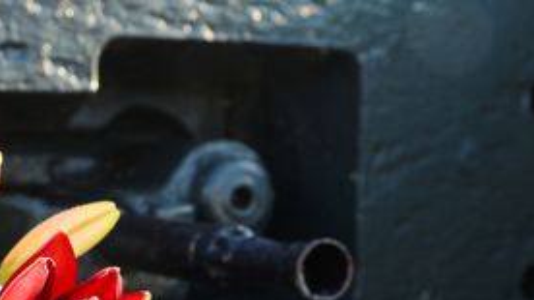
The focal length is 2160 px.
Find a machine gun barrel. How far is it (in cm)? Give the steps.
Location: (233, 256)
Edge pixels: (107, 239), (353, 275)
Size in the image = √((353 − 107)² + (275 − 239)²) = 249 px
Real size ≈ 15.2 cm
Depth = focal length × real size ÷ size in the image = 2160 × 15.2 ÷ 249 = 131.9 cm
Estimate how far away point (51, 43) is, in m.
1.448
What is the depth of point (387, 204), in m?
1.662
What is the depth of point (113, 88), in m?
1.692
